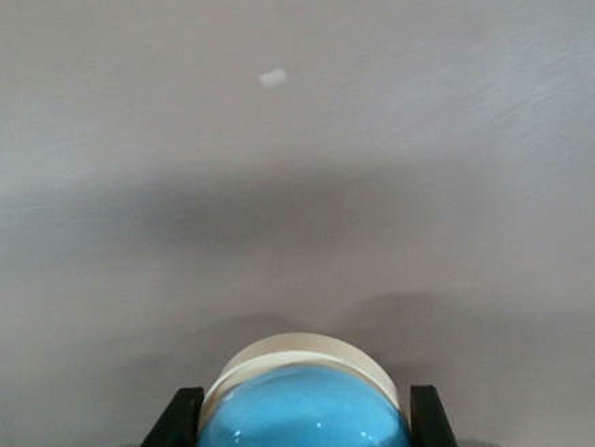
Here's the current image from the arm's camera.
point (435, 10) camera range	17.6 cm
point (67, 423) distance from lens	21.6 cm
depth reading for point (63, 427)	21.6 cm
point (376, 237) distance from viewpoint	18.8 cm
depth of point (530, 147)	17.6 cm
